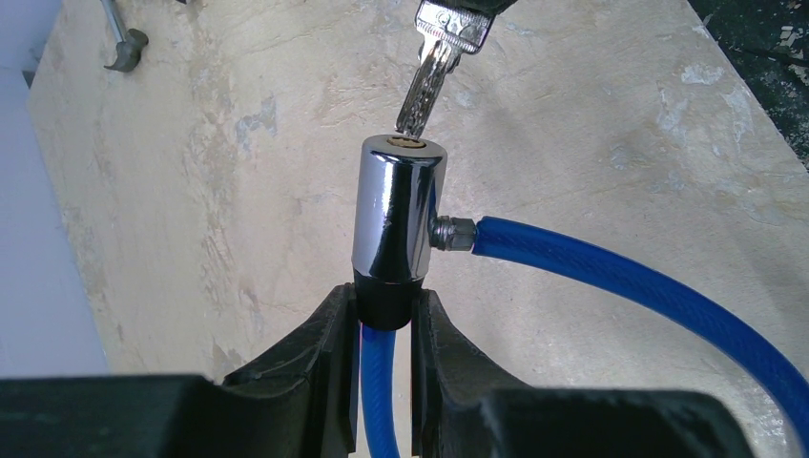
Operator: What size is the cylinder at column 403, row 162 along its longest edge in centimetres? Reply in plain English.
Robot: Roughly 5.8cm at its longest.
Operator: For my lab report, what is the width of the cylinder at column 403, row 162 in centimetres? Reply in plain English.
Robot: Around 2.2cm across.
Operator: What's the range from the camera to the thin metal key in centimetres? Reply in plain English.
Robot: Roughly 10.1cm from the viewpoint.
